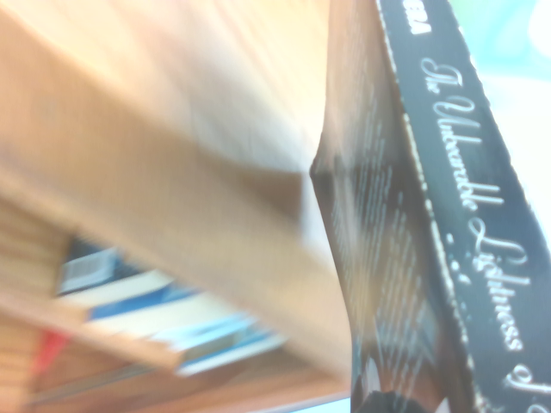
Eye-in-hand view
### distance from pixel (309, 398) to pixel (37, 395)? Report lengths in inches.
17.8in

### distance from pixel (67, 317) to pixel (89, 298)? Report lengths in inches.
1.0in

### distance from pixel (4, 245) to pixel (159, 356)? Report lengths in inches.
7.8in

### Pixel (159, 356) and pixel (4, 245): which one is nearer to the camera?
Pixel (4, 245)

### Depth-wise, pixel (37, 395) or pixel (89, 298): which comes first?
Pixel (89, 298)

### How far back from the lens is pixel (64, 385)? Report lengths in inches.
28.0in

